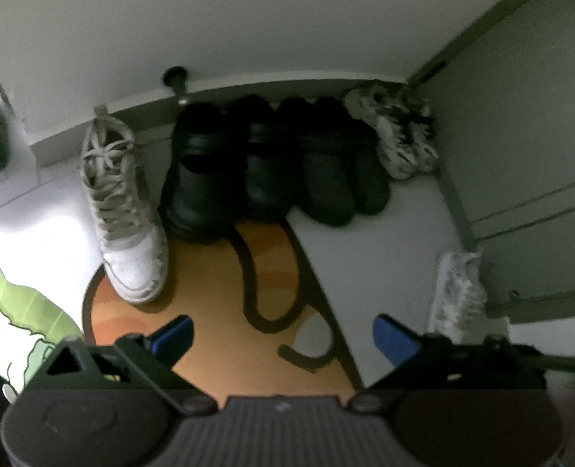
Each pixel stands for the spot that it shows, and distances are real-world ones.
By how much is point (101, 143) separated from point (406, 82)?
0.750 m

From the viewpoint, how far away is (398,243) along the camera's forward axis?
617 millimetres

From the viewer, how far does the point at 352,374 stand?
0.497m

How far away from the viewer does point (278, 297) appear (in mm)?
479

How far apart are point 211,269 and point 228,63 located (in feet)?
1.136

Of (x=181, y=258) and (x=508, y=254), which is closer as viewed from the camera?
(x=181, y=258)

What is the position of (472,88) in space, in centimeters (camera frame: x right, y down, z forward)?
(45.9, -37.0, 54.2)

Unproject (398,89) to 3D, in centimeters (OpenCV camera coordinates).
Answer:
(29.0, -38.2, 64.7)

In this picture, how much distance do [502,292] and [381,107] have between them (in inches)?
23.79

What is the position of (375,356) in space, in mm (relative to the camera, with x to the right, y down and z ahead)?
(181, 248, 531)

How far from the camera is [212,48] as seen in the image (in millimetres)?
365

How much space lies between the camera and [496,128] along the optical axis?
1.738ft

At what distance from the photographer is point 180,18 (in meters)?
0.280

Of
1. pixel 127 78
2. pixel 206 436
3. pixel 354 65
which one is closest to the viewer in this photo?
pixel 206 436

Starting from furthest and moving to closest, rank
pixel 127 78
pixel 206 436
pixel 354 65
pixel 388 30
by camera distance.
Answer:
pixel 354 65 → pixel 388 30 → pixel 127 78 → pixel 206 436

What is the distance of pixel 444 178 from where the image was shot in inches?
28.02

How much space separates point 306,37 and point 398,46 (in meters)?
0.251

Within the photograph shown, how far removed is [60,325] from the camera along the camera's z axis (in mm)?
325

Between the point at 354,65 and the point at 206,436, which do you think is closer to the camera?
the point at 206,436

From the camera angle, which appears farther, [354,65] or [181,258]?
[354,65]

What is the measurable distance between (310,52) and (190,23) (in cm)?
24.7

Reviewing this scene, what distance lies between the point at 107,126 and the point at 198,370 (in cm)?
39.5

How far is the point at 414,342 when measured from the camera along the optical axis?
9.7 centimetres
